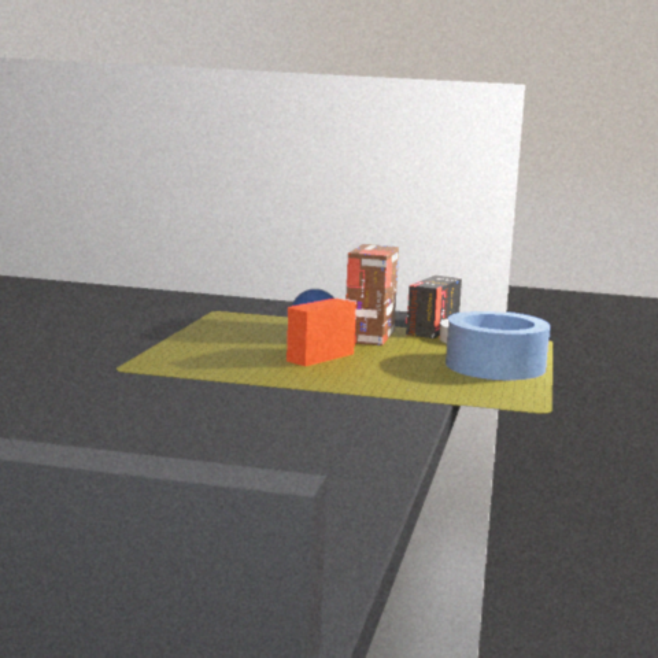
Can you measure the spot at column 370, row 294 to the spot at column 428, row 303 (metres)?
0.084 meters
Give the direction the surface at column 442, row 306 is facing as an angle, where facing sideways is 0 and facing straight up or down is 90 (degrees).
0 degrees
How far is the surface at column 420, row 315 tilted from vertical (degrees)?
0 degrees
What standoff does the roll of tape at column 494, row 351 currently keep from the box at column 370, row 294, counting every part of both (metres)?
0.082 meters
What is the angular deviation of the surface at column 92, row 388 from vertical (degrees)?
90 degrees
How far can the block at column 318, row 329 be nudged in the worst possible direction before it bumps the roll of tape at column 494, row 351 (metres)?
0.099 meters
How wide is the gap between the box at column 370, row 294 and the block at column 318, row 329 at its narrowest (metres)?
0.034 meters
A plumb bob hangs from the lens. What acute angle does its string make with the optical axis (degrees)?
77 degrees
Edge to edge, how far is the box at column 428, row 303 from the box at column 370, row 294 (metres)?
0.015 meters
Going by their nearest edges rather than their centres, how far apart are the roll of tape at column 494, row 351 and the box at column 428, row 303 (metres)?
0.071 meters
